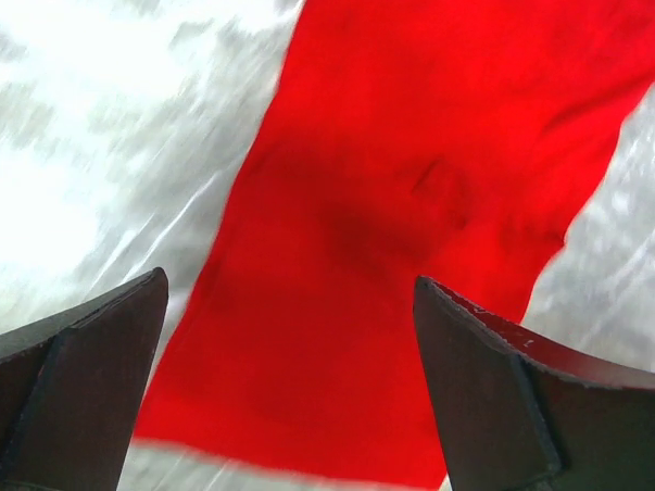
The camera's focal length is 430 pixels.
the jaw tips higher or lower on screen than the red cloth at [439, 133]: lower
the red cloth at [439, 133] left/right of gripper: right
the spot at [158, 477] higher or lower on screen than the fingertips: lower
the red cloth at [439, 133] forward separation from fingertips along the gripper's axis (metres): 0.122
